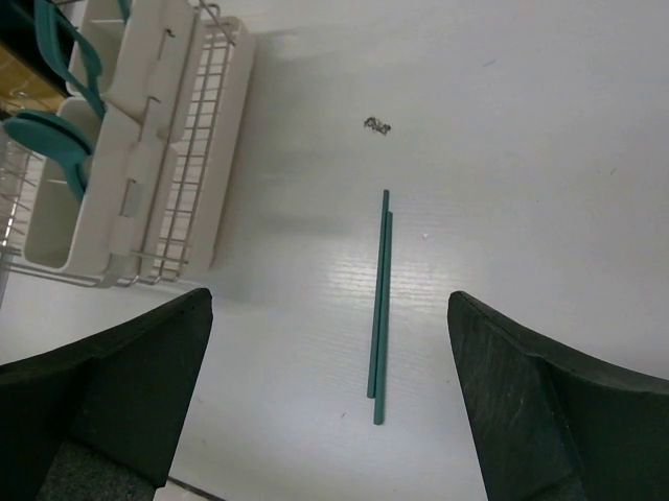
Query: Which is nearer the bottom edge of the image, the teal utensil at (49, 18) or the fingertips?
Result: the fingertips
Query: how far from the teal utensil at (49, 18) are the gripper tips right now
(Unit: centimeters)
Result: 24.3
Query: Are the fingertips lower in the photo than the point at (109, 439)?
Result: no
